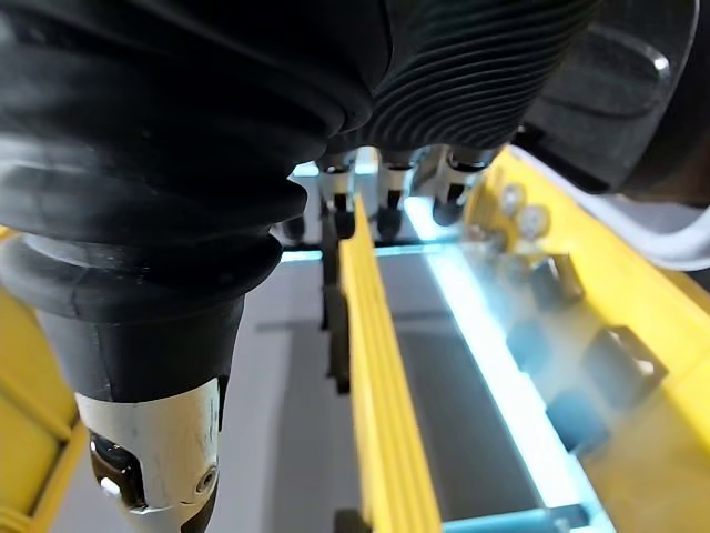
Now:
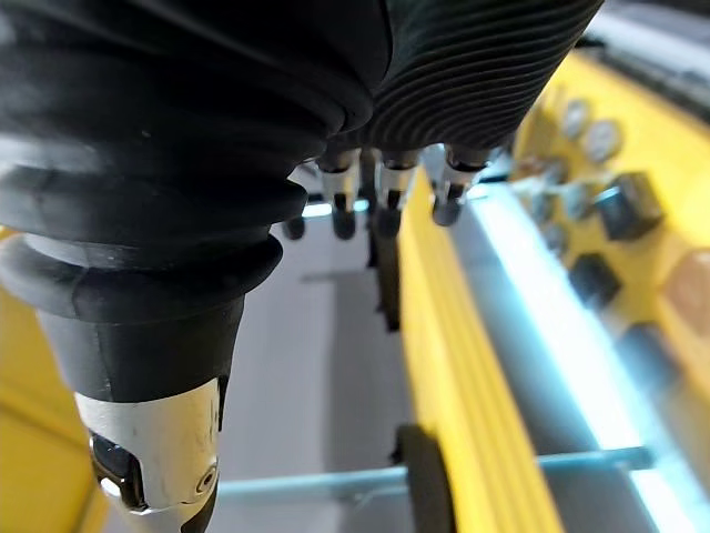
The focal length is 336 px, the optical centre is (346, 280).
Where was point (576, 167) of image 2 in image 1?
[512, 240]
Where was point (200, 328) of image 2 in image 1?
on the gripper
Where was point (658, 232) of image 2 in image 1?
[579, 308]
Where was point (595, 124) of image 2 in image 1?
[527, 207]
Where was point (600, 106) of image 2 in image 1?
[531, 193]
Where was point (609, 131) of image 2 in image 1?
[538, 215]
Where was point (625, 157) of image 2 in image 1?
[551, 238]
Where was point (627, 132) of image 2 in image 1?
[552, 218]
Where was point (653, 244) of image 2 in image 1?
[575, 319]
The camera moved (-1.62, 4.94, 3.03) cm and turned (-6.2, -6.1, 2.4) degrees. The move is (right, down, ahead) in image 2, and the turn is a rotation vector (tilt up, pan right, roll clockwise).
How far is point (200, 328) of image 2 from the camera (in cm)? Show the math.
Match in image 1: it moves with the camera, so can't triangulate
Estimated depth ≈ 6.2 cm
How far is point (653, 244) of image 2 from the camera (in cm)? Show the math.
Match in image 1: (575, 319)
Lens distortion: small
With the camera's turn undone = (575, 319) rotated by (6.2, 6.1, -2.4) degrees = (631, 273)
Disparity in y = 273 - 244 = 29 px
Pixels from centre = 273 - 280 = -7 px
Depth = (focal length × move down - pixels from centre × move ahead) / disparity = (336 × 4.94 - (-7) × 3.03) / 29 = (1659.84 - (-21.21)) / 29 = 1681.05 / 29 = 58.0 cm
